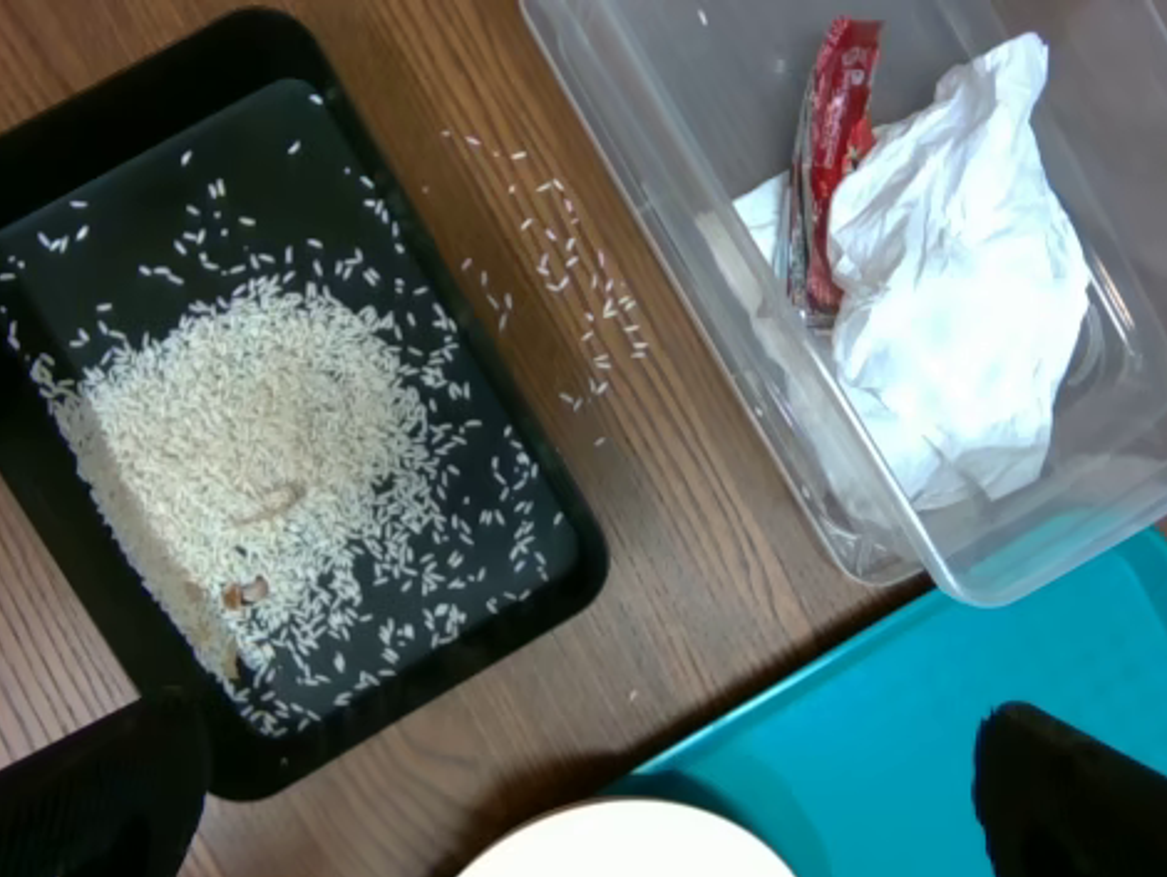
[INFO] the black tray located at (222, 95) - width: 19.5 cm
[INFO] depth to the black tray located at (222, 95): 34.0 cm
[INFO] the black tray located at (222, 95) tip-to-tip length: 28.7 cm
